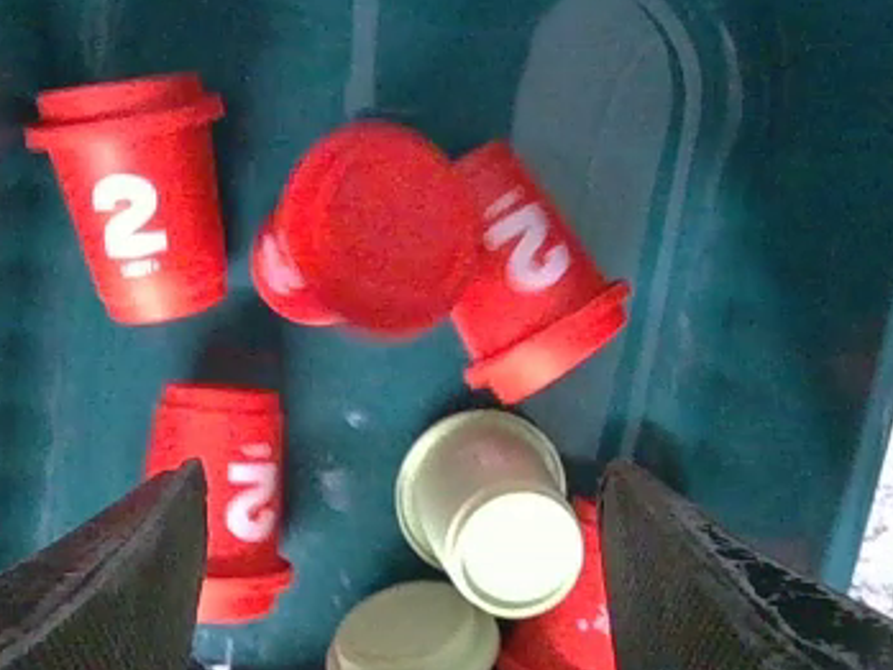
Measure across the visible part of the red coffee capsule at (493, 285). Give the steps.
True span ≈ 2.8 cm
Edges: (453, 319), (567, 224)
Span in the image = √((567 − 453)² + (319 − 224)²) = 148 px
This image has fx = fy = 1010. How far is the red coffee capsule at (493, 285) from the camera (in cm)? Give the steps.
Depth = focal length × true span / span in the image = 1010 × 2.8 / 148 = 19.1 cm
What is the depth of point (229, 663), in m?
0.231
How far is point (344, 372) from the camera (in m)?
0.218
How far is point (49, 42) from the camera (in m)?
0.186
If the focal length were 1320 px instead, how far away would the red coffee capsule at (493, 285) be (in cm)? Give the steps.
Depth = focal length × true span / span in the image = 1320 × 2.8 / 148 = 25.0 cm
